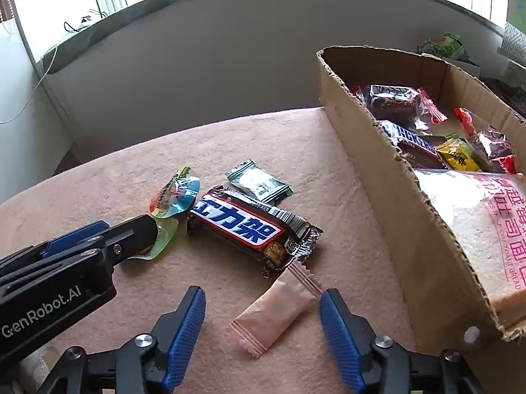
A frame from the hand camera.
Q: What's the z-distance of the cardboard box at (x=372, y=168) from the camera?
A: Around 12.6cm
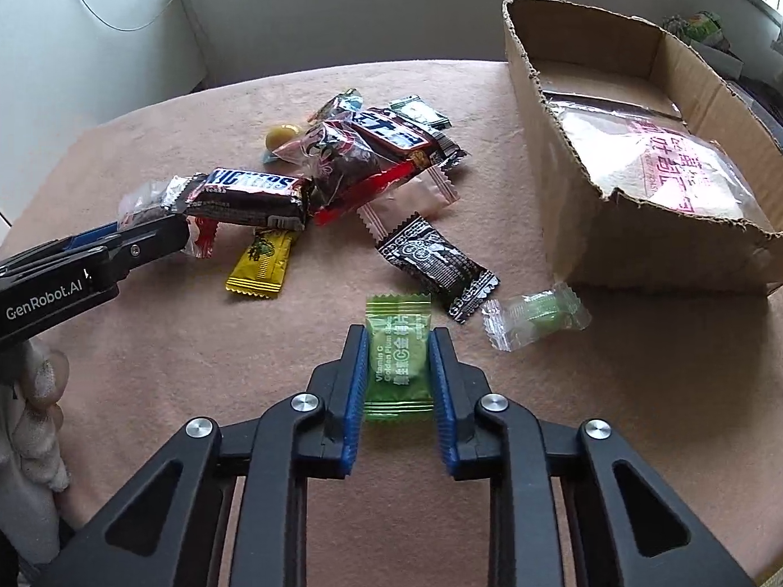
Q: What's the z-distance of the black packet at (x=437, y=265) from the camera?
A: Around 14.5cm
